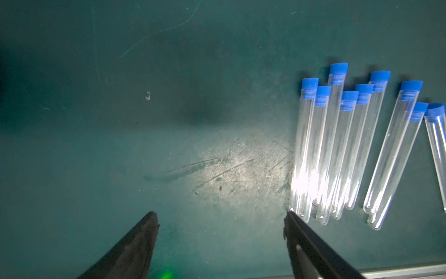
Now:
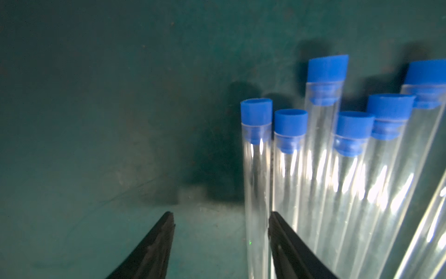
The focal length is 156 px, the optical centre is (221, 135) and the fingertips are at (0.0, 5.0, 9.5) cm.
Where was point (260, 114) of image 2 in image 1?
[310, 85]
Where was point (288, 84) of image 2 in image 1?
[321, 75]
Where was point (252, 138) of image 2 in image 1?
[305, 97]
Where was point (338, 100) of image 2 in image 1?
[343, 83]
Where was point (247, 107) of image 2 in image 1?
[307, 81]
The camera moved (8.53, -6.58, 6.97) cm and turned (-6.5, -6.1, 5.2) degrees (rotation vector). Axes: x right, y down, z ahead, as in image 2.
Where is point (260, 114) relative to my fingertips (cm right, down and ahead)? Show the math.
Same point in image 1: (310, 85)
Lens distortion: small
Corrected for the turn = (310, 85) rotated by (6.5, 6.1, -5.2) degrees = (332, 50)
Parallax in x = 332 - 260 = 72 px
Pixels from centre = 332 - 221 = 111 px
Depth = (focal length * move right - pixels from centre * move ahead) / parallax = (156 * 8.53 - 111 * 6.97) / 72 = (1330.68 - 773.67) / 72 = 557.01 / 72 = 7.7 cm
Right of the camera = (x - centre x) * depth / focal length = (260 - 221) * 7.7 / 156 = 1.9 cm
Down from the camera = (y - centre y) * depth / focal length = (114 - 135) * 7.7 / 156 = -1.0 cm
Offset = (right, down, depth) - fingertips = (1.9, -1.0, 7.7) - (0.0, 5.0, 9.5) = (1.9, -6.0, -1.8) cm
If I closed now, would that point be between the fingertips? no
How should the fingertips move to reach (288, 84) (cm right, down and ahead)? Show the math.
Same point in image 1: (321, 75)
Lens distortion: small
Corrected for the turn = (321, 75) rotated by (6.5, 6.1, -5.2) degrees = (346, 37)
Parallax in x = 346 - 288 = 58 px
Pixels from centre = 346 - 221 = 125 px
Depth = (focal length * move right - pixels from centre * move ahead) / parallax = (156 * 8.53 - 125 * 6.97) / 58 = (1330.68 - 871.25) / 58 = 459.43 / 58 = 7.9 cm
Right of the camera ~ 3.4 cm
Down from the camera ~ -2.4 cm
Offset = (right, down, depth) - fingertips = (3.4, -2.4, 7.9) - (0.0, 5.0, 9.5) = (3.4, -7.4, -1.6) cm
If I closed now, would that point be between the fingertips? no
